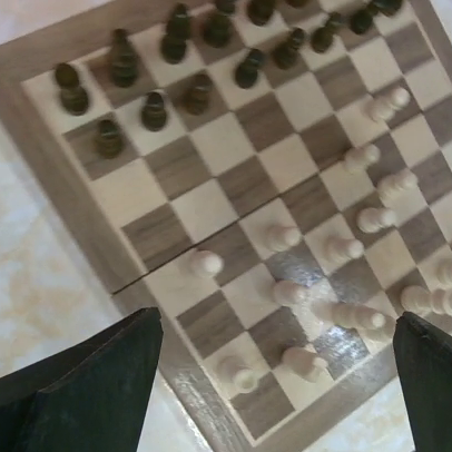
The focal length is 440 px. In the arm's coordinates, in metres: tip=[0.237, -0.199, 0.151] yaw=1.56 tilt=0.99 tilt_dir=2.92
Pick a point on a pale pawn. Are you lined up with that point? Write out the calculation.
Pale pawn: at (304, 362)
Spot straight below the gripper: (219, 316)
Offset right in the picture ≈ 0.048 m
Offset up in the picture ≈ -0.027 m
Picture right, in the arm's axes = (cos(yaw), sin(yaw)) = (cos(1.56), sin(1.56)) = (0.011, 1.000)
Picture up, in the arm's axes = (-sin(yaw), cos(yaw)) = (-1.000, 0.011)
Move = offset right × picture right + offset up × picture up = 0.048 × (0.011, 1.000) + (-0.027) × (-1.000, 0.011) = (0.028, 0.048) m
Goal = tip + move = (0.237, -0.199) + (0.028, 0.048) = (0.265, -0.151) m
Length of the move = √(0.028² + 0.048²) = 0.056 m
Lined up (within 0.02 m)? 0.056 ≥ 0.02, so no
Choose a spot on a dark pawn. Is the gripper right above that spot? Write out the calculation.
Dark pawn: at (74, 97)
Spot straight below the gripper: (219, 316)
Offset right in the picture ≈ -0.080 m
Offset up in the picture ≈ 0.114 m
Picture right, in the arm's axes = (cos(yaw), sin(yaw)) = (cos(1.56), sin(1.56)) = (0.011, 1.000)
Picture up, in the arm's axes = (-sin(yaw), cos(yaw)) = (-1.000, 0.011)
Move = offset right × picture right + offset up × picture up = -0.080 × (0.011, 1.000) + 0.114 × (-1.000, 0.011) = (-0.115, -0.079) m
Goal = tip + move = (0.237, -0.199) + (-0.115, -0.079) = (0.122, -0.278) m
Length of the move = √((-0.115)² + (-0.079)²) = 0.140 m
Lined up (within 0.02 m)? 0.140 ≥ 0.02, so no
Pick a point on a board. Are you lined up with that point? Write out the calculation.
Board: at (242, 167)
Spot straight below the gripper: (219, 316)
Offset right in the picture ≈ 0.012 m
Offset up in the picture ≈ 0.089 m
Picture right, in the arm's axes = (cos(yaw), sin(yaw)) = (cos(1.56), sin(1.56)) = (0.011, 1.000)
Picture up, in the arm's axes = (-sin(yaw), cos(yaw)) = (-1.000, 0.011)
Move = offset right × picture right + offset up × picture up = 0.012 × (0.011, 1.000) + 0.089 × (-1.000, 0.011) = (-0.089, 0.013) m
Goal = tip + move = (0.237, -0.199) + (-0.089, 0.013) = (0.148, -0.186) m
Length of the move = √((-0.089)² + 0.013²) = 0.090 m
Lined up (within 0.02 m)? 0.090 ≥ 0.02, so no
